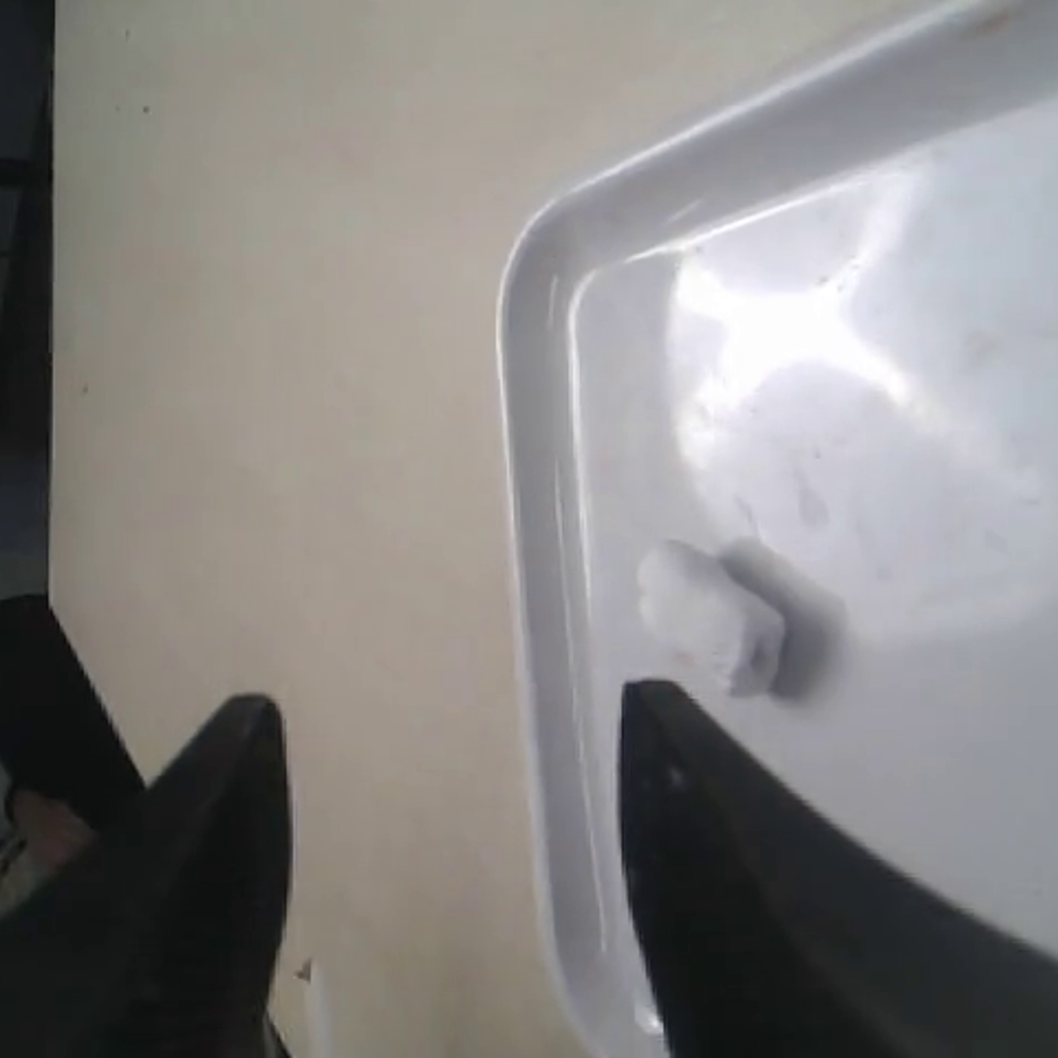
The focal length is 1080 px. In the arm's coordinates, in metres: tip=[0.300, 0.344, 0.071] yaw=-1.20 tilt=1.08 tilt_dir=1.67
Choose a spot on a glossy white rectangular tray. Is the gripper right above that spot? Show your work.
Glossy white rectangular tray: pixel (827, 342)
Spot straight below the gripper: (952, 687)
Error right in the image ≈ -0.025 m
Error up in the image ≈ 0.051 m
Image right, in the arm's axes = (cos(yaw), sin(yaw)) = (cos(-1.20), sin(-1.20)) = (0.362, -0.932)
Image up, in the arm's axes = (-sin(yaw), cos(yaw)) = (0.932, 0.362)
Move = error right × image right + error up × image up = -0.025 × (0.362, -0.932) + 0.051 × (0.932, 0.362) = (0.038, 0.042) m
Target = tip + move = (0.300, 0.344) + (0.038, 0.042) = (0.338, 0.386) m
Length of the move = √(0.038² + 0.042²) = 0.057 m
Lined up (within 0.02 m)? 0.057 ≥ 0.02, so no
